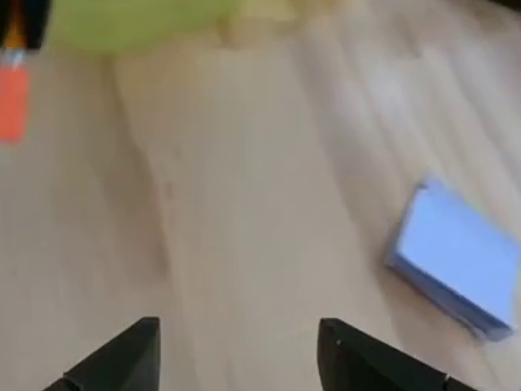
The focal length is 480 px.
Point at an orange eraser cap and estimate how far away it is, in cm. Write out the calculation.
Pixel: (9, 81)
Edges: (5, 141), (12, 64)
Size in pixels = sqrt((12 - 5)**2 + (141 - 64)**2) = 77 px
Real size ~ 2.5 cm
Depth = focal length * real size / size in pixels = 480 * 2.5 / 77 = 15.6 cm
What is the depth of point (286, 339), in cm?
22.1
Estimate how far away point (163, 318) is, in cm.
20.8
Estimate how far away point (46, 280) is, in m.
0.20
